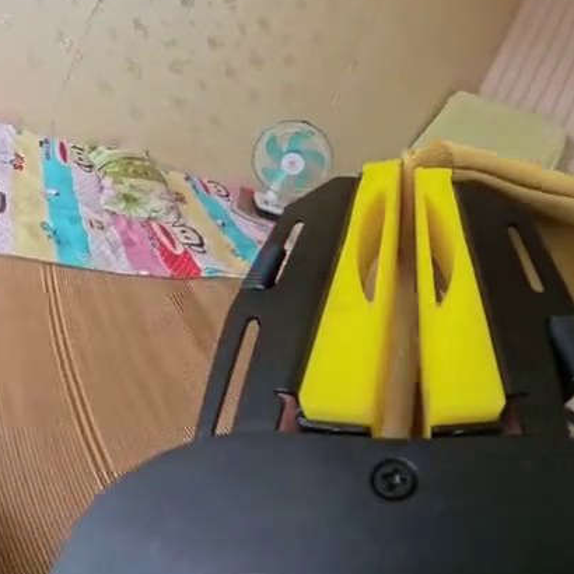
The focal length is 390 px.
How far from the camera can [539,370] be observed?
6.3cm

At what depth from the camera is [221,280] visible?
3.885 feet

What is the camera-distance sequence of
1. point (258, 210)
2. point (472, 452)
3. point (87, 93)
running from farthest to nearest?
point (258, 210)
point (87, 93)
point (472, 452)

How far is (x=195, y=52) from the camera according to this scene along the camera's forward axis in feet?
4.606

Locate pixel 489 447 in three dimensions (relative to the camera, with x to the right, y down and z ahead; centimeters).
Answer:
(2.8, 2.6, 5.3)

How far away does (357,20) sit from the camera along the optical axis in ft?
5.285

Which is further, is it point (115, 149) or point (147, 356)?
point (115, 149)

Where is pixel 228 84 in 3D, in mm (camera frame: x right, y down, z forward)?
(-287, -827, 1561)

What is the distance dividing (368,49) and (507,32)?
1.418m

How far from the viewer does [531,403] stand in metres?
0.061

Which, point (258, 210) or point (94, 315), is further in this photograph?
point (258, 210)

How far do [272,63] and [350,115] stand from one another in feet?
1.918

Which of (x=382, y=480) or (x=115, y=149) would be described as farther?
(x=115, y=149)

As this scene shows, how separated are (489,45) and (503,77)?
0.269 meters

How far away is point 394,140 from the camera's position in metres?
2.267

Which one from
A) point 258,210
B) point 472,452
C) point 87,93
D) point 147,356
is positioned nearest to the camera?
point 472,452

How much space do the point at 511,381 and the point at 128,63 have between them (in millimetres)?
1630

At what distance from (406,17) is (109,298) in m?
1.952

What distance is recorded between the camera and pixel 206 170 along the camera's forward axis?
1.776 metres

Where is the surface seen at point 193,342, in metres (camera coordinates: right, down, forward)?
(-0.210, 0.128, 0.916)

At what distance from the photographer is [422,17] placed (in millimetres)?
1760

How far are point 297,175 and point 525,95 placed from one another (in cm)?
184.2

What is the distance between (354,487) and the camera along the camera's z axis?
0.055 metres
